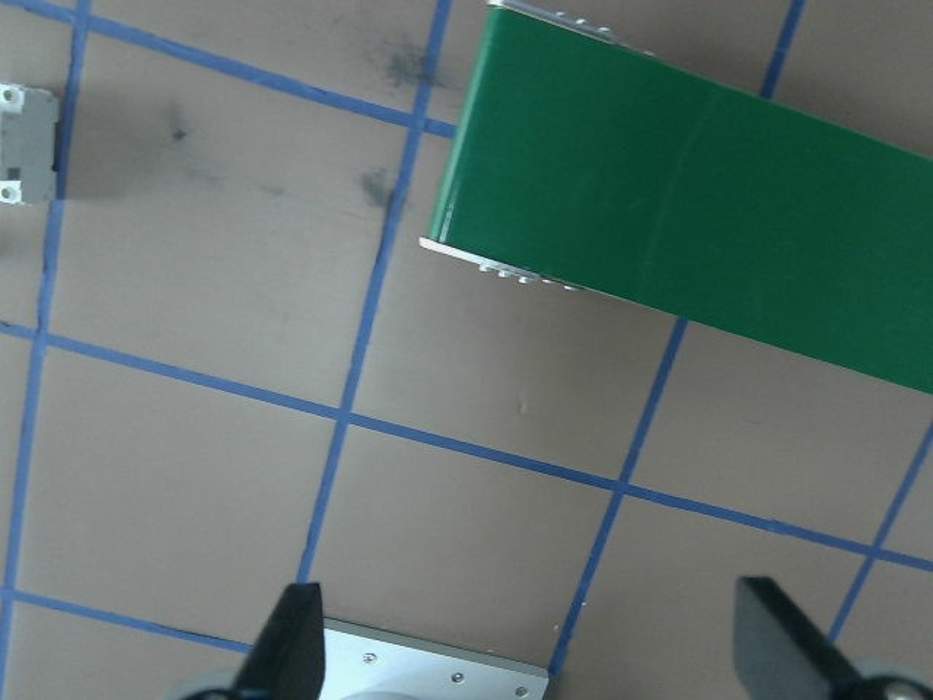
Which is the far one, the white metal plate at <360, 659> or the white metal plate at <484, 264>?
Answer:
The white metal plate at <360, 659>.
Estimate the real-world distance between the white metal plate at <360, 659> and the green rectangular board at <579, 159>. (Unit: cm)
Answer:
45.8cm.
